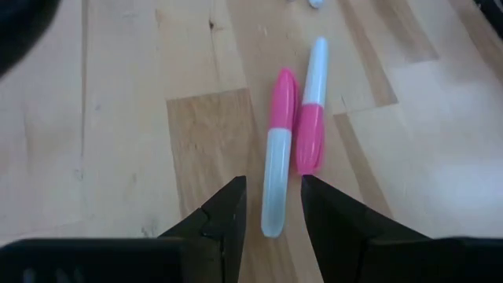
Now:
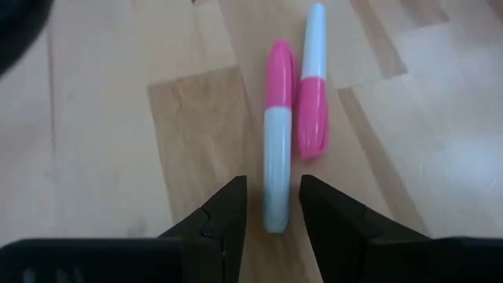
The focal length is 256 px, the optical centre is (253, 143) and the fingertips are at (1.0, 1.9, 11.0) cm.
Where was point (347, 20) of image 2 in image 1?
[347, 54]
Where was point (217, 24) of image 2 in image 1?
[231, 51]
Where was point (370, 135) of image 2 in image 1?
[360, 157]
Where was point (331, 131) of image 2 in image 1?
[325, 152]
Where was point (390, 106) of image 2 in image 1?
[380, 132]
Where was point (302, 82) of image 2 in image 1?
[302, 107]
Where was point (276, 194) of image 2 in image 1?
[273, 203]
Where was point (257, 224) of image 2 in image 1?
[255, 227]
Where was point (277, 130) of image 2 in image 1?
[278, 148]
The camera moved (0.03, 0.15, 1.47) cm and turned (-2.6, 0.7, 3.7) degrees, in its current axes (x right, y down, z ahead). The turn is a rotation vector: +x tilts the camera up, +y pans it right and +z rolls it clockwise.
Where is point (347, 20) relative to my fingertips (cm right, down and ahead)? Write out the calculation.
Match in image 1: (347, 54)
Lens distortion: small
Without the rotation = (347, 54) rotated by (2.6, -0.7, -3.7) degrees = (339, 35)
Parallax in y = 35 - 20 = 15 px
Pixels from centre = 35 - 143 = -108 px
Depth = (focal length × move down - pixels from centre × move ahead) / parallax = (256 × 0.15 - (-108) × 1.47) / 15 = (38.4 - (-158.76)) / 15 = 197.16 / 15 = 13.1 cm
Right of the camera = (x - centre x) × depth / focal length = (347 - 253) × 13.1 / 256 = 4.8 cm
Down from the camera = (y - centre y) × depth / focal length = (20 - 143) × 13.1 / 256 = -6.3 cm
Offset = (right, down, depth) - fingertips = (4.8, -6.3, 13.1) - (1.0, 1.9, 11.0) = (3.8, -8.2, 2.1) cm
Between the fingers? no
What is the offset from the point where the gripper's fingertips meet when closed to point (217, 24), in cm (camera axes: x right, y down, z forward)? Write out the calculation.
Match in image 1: (231, 51)
Lens distortion: small
Without the rotation = (231, 51) rotated by (2.6, -0.7, -3.7) degrees = (221, 39)
Parallax in y = 39 - 24 = 15 px
Pixels from centre = 39 - 143 = -104 px
Depth = (focal length × move down - pixels from centre × move ahead) / parallax = (256 × 0.15 - (-104) × 1.47) / 15 = (38.4 - (-152.88)) / 15 = 191.28 / 15 = 12.8 cm
Right of the camera = (x - centre x) × depth / focal length = (217 - 253) × 12.8 / 256 = -1.8 cm
Down from the camera = (y - centre y) × depth / focal length = (24 - 143) × 12.8 / 256 = -6.0 cm
Offset = (right, down, depth) - fingertips = (-1.8, -6.0, 12.8) - (1.0, 1.9, 11.0) = (-2.8, -7.9, 1.8) cm
Between the fingers? no
